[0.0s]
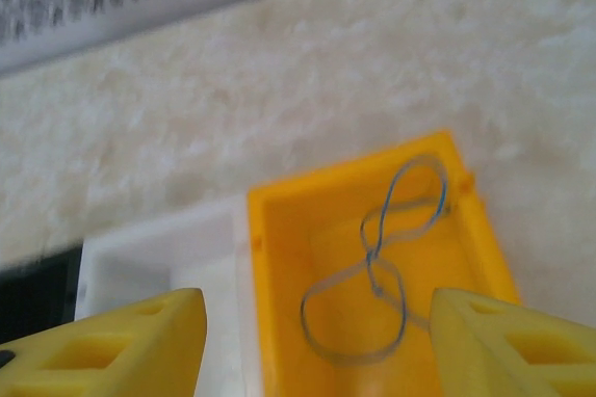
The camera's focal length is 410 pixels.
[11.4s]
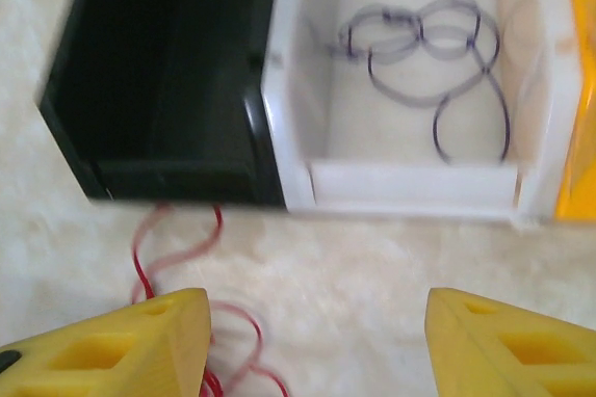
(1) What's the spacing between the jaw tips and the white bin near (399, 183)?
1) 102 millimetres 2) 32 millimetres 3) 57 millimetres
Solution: 1) 102 millimetres
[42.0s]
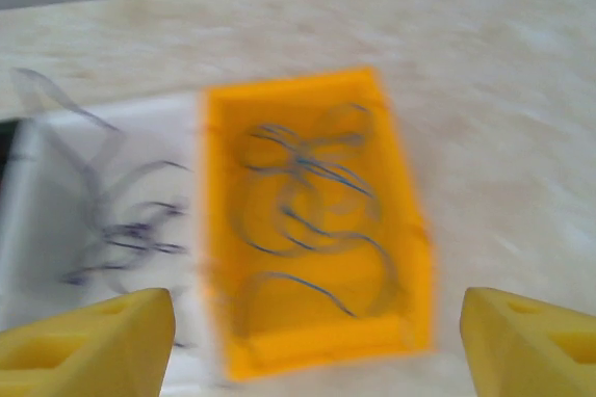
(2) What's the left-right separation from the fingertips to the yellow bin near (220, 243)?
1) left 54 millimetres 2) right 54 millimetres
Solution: 1) left 54 millimetres
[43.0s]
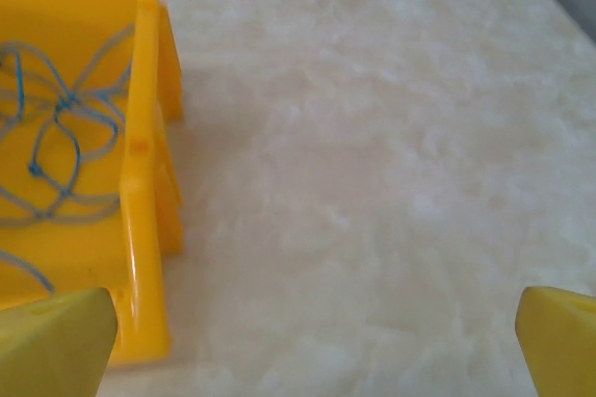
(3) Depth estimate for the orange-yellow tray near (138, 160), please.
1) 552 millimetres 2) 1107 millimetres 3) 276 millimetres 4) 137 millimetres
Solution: 4) 137 millimetres
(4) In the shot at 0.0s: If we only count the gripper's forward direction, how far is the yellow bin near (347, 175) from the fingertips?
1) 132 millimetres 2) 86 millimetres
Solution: 1) 132 millimetres
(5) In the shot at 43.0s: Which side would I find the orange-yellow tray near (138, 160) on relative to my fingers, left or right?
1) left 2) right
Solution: 1) left
